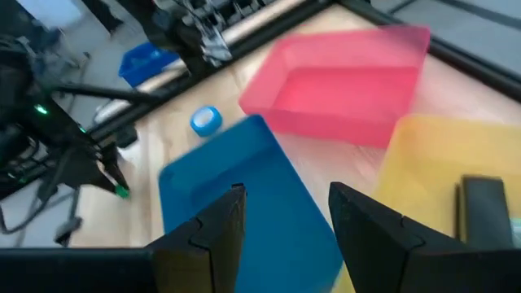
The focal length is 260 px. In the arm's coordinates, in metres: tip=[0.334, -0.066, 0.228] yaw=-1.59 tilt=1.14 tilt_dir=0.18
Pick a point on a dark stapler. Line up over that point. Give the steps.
Dark stapler: at (484, 209)
Where the gripper would land: below the image
Error right in the image ≈ 0.125 m
Error up in the image ≈ 0.055 m
Image right, in the arm's axes = (cos(yaw), sin(yaw)) = (cos(-1.59), sin(-1.59)) = (-0.019, -1.000)
Image up, in the arm's axes = (-sin(yaw), cos(yaw)) = (1.000, -0.019)
Move = error right × image right + error up × image up = 0.125 × (-0.019, -1.000) + 0.055 × (1.000, -0.019) = (0.053, -0.126) m
Target = tip + move = (0.334, -0.066) + (0.053, -0.126) = (0.387, -0.192) m
Distance to move = √(0.053² + (-0.126)²) = 0.137 m
Lined up already (within 0.02 m)? 0.137 ≥ 0.02, so no
